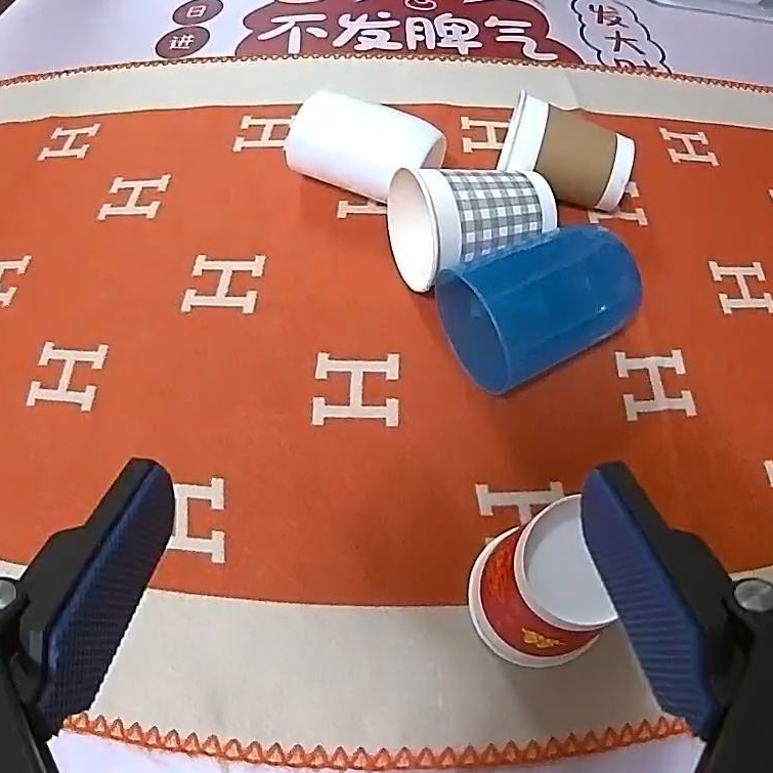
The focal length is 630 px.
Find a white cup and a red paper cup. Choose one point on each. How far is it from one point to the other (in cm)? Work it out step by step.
White cup: pixel (360, 145), depth ≈ 41.2 cm
Red paper cup: pixel (529, 606), depth ≈ 21.9 cm
Gap in the image plane ≈ 23.2 cm
Depth gap = 41.2 − 21.9 = 19.3 cm
Total distance = √(gap in the image plane² + depth gap²) = √(23.2² + 19.3²) = 30.2 cm
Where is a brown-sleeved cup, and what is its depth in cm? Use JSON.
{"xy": [570, 151], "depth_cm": 40.4}
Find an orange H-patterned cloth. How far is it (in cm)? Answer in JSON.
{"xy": [89, 303], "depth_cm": 39.0}
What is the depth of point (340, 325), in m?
0.39
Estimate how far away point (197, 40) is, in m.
0.59
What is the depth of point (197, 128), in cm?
50.0
